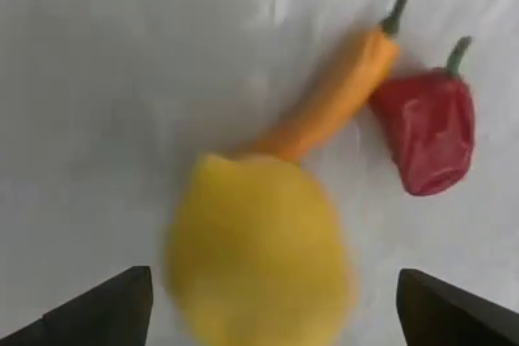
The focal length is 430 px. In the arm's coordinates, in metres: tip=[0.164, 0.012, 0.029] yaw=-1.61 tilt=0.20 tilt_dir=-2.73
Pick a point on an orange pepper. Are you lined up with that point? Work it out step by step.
Orange pepper: pixel (332, 100)
Spot straight below the gripper: (280, 284)
Gap right in the image: about 0.017 m
Gap up in the image: about 0.039 m
Image right, in the arm's axes = (cos(yaw), sin(yaw)) = (cos(-1.61), sin(-1.61)) = (-0.039, -0.999)
Image up, in the arm's axes = (-sin(yaw), cos(yaw)) = (0.999, -0.039)
Move = gap right * image right + gap up * image up = 0.017 * (-0.039, -0.999) + 0.039 * (0.999, -0.039) = (0.038, -0.019) m
Goal = tip + move = (0.164, 0.012) + (0.038, -0.019) = (0.202, -0.007) m
Distance to move = sqrt(0.038^2 + (-0.019)^2) = 0.042 m
Lined up (within 0.02 m)? 0.042 >= 0.02, so no
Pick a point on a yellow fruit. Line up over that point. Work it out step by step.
Yellow fruit: pixel (257, 266)
Spot straight below the gripper: (280, 284)
Gap right in the image: about -0.006 m
Gap up in the image: about 0.010 m
Image right, in the arm's axes = (cos(yaw), sin(yaw)) = (cos(-1.61), sin(-1.61)) = (-0.039, -0.999)
Image up, in the arm's axes = (-sin(yaw), cos(yaw)) = (0.999, -0.039)
Move = gap right * image right + gap up * image up = -0.006 * (-0.039, -0.999) + 0.010 * (0.999, -0.039) = (0.010, 0.006) m
Goal = tip + move = (0.164, 0.012) + (0.010, 0.006) = (0.174, 0.018) m
Distance to move = sqrt(0.010^2 + 0.006^2) = 0.012 m
Lined up to begin with (within 0.02 m)? 0.012 < 0.02, so yes
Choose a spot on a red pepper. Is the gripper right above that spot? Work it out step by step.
Red pepper: pixel (426, 125)
Spot straight below the gripper: (280, 284)
Gap right in the image: about 0.041 m
Gap up in the image: about 0.034 m
Image right, in the arm's axes = (cos(yaw), sin(yaw)) = (cos(-1.61), sin(-1.61)) = (-0.039, -0.999)
Image up, in the arm's axes = (-sin(yaw), cos(yaw)) = (0.999, -0.039)
Move = gap right * image right + gap up * image up = 0.041 * (-0.039, -0.999) + 0.034 * (0.999, -0.039) = (0.032, -0.042) m
Goal = tip + move = (0.164, 0.012) + (0.032, -0.042) = (0.196, -0.030) m
Distance to move = sqrt(0.032^2 + (-0.042)^2) = 0.053 m
Lined up (within 0.02 m)? 0.053 >= 0.02, so no
